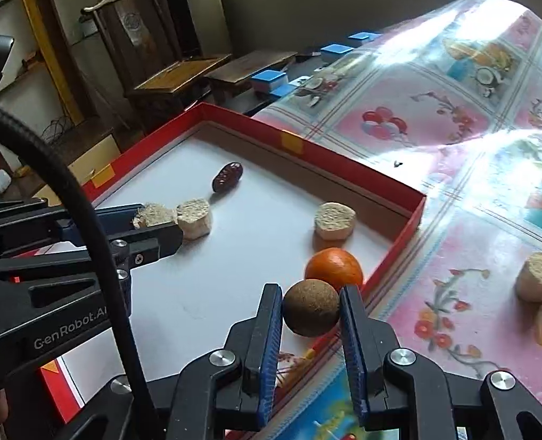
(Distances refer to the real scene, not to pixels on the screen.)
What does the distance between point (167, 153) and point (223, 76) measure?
3.577 feet

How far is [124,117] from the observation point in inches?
69.70

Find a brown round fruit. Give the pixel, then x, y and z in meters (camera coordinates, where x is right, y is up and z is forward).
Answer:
(311, 307), at (0.014, -0.031, 0.111)

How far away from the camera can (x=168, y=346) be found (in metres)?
0.190

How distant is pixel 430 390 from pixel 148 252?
5.45 inches

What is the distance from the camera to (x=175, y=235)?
0.182 metres

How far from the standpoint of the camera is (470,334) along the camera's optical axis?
0.522 ft

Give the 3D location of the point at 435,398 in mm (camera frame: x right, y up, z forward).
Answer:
(36, -41, 59)

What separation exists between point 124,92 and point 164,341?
1.614m

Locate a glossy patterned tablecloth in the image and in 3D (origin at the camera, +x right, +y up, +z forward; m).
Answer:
(462, 165), at (0.170, 0.049, 0.255)

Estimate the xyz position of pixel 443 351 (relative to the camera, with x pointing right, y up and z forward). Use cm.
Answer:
(9.6, -7.6, 15.7)

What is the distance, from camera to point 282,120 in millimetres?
328

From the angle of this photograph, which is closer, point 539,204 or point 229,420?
point 229,420

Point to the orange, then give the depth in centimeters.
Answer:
(334, 266), 17.4 centimeters

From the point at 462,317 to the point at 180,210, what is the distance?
20.6 centimetres

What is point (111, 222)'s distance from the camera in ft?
0.581

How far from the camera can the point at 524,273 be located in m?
0.154

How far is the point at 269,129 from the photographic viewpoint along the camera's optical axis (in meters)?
0.286

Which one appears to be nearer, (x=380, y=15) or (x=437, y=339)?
(x=437, y=339)

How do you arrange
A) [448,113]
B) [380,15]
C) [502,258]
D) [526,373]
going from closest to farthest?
[526,373]
[502,258]
[448,113]
[380,15]
